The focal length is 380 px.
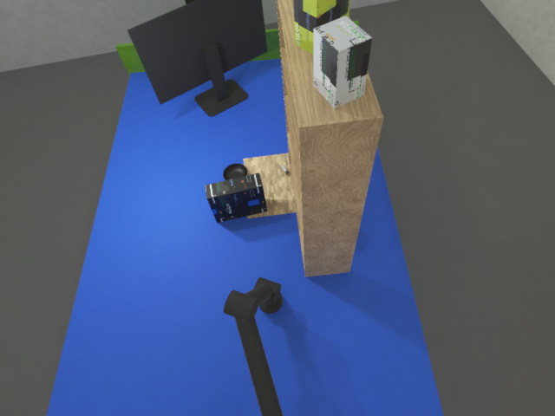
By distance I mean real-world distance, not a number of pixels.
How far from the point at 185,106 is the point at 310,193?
1.15 meters

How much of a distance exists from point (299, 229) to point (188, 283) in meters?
0.44

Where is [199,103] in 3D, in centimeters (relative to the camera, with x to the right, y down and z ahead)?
(-36.9, -49.1, 178.2)

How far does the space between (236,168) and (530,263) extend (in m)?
1.81

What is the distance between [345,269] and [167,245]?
65.1 cm

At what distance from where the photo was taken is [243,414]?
108.9 cm

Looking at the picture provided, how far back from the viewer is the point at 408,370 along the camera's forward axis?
111.7 cm

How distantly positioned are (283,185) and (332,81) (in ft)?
2.80

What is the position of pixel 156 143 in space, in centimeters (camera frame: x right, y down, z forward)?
(-53.6, -28.6, 168.1)

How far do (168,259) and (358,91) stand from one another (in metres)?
0.95

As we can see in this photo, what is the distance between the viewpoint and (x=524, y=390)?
1855mm

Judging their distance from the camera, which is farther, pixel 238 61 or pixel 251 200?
pixel 238 61

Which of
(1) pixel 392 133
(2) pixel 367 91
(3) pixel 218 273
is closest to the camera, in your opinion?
(2) pixel 367 91

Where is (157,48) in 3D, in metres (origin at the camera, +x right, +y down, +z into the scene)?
(-0.458, -0.610, 1.445)

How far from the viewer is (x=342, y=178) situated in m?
0.83

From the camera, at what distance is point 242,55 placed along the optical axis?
66.91 inches

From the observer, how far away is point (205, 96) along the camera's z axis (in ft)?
5.92

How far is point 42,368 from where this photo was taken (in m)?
2.09

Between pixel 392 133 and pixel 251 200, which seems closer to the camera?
pixel 251 200

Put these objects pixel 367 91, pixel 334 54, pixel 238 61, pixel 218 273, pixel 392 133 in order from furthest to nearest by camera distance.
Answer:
1. pixel 392 133
2. pixel 238 61
3. pixel 218 273
4. pixel 367 91
5. pixel 334 54

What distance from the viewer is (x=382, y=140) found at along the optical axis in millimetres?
2762

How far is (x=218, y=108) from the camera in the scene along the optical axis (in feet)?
5.75
